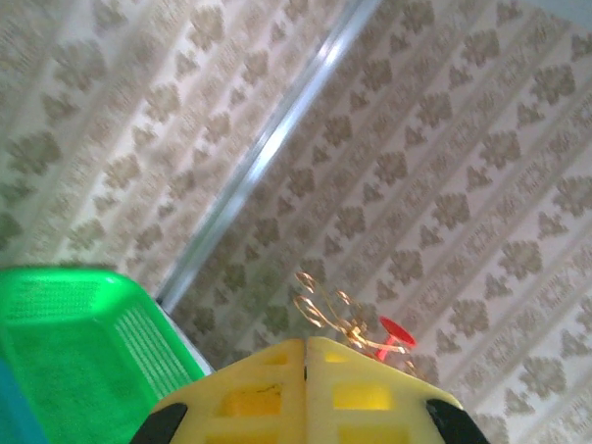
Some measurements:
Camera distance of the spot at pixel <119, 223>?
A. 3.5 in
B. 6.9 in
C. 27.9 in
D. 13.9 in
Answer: C
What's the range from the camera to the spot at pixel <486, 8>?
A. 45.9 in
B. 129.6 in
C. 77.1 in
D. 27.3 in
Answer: D
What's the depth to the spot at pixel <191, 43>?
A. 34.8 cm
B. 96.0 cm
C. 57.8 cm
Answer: C
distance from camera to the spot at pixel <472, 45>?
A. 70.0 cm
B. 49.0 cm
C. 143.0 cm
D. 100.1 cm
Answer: A
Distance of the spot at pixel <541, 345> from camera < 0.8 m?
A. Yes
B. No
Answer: A
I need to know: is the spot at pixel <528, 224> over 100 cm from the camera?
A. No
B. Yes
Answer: A
